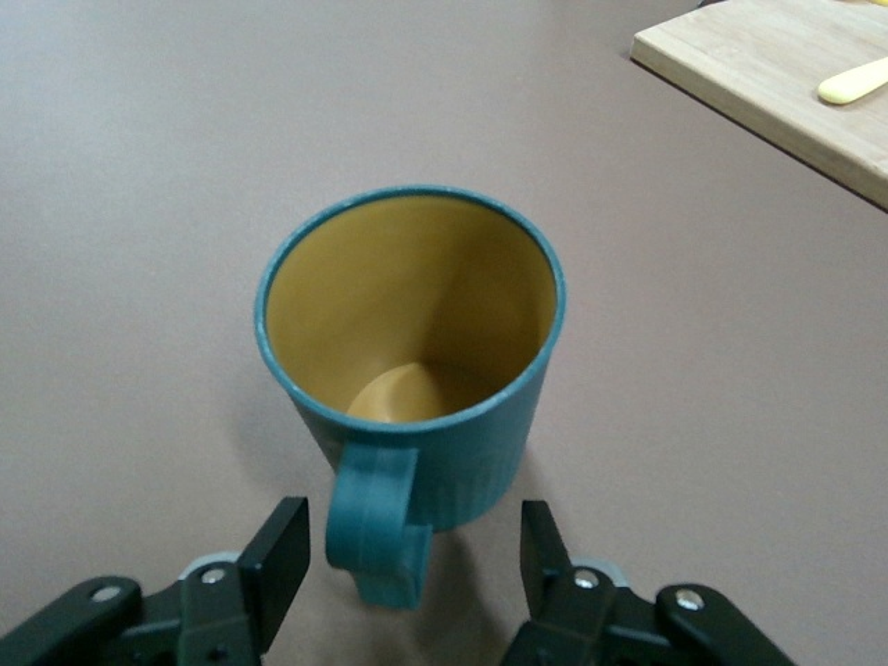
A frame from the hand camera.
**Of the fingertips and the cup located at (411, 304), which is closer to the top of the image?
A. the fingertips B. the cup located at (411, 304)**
B. the cup located at (411, 304)

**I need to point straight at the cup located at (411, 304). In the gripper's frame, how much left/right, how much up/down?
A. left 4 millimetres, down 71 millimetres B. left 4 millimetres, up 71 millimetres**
B. left 4 millimetres, up 71 millimetres

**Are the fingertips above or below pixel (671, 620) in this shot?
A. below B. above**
B. above

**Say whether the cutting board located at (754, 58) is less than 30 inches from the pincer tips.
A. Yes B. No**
A. Yes

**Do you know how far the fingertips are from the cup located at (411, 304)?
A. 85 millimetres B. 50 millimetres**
A. 85 millimetres

